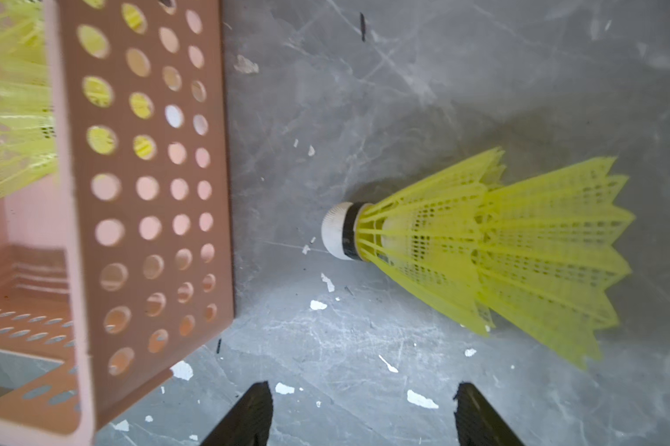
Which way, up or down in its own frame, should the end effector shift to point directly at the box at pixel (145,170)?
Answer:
Up
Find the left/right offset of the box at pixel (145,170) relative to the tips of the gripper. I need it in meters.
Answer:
Left: 0.085 m
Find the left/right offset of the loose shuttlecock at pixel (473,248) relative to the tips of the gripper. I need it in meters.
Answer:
Right: 0.040 m
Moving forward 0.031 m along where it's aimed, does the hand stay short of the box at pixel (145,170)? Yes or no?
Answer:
Yes
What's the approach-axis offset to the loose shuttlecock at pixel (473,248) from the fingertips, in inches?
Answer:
1.1 in
